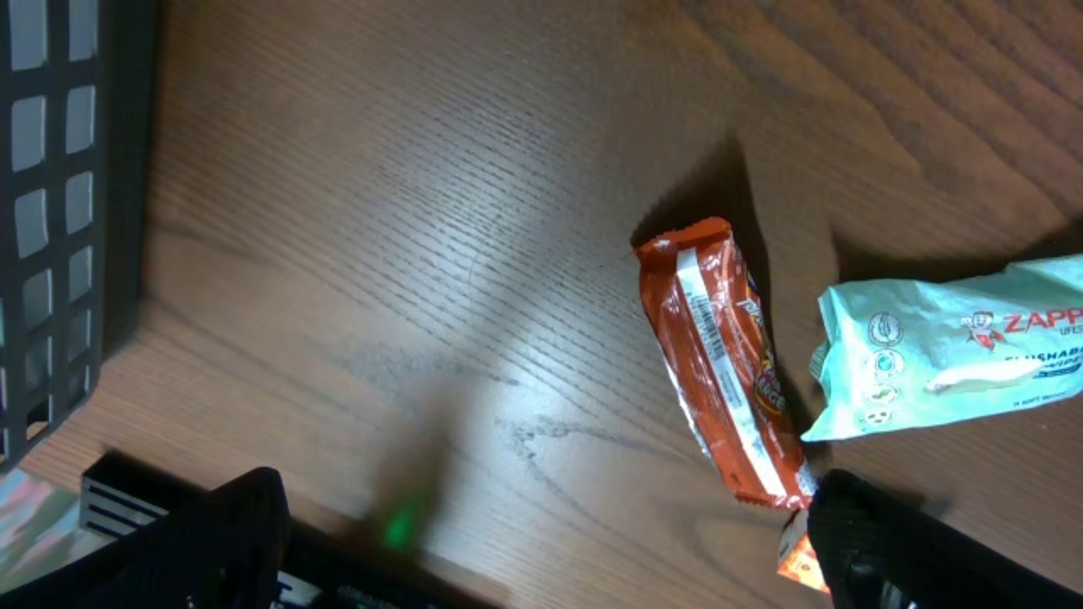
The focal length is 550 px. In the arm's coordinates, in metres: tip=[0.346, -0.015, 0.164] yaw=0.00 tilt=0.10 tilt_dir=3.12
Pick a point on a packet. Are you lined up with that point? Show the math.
Packet: pixel (698, 290)
Where the gripper would land: (584, 211)
Offset right in the image ≈ 0.051 m
Offset up in the image ≈ -0.024 m
Image right, in the arm's axes = (cos(yaw), sin(yaw)) = (cos(0.00), sin(0.00)) = (1.000, 0.000)
Image up, in the arm's axes = (-sin(yaw), cos(yaw)) = (0.000, 1.000)
Move = offset right * image right + offset up * image up = 0.051 * (1.000, 0.000) + (-0.024) * (0.000, 1.000) = (0.051, -0.024) m
Target = tip + move = (0.346, -0.015) + (0.051, -0.024) = (0.397, -0.039) m
Length of the move = sqrt(0.051^2 + (-0.024)^2) = 0.056 m
Lined up (within 0.02 m)? 0.056 >= 0.02, so no
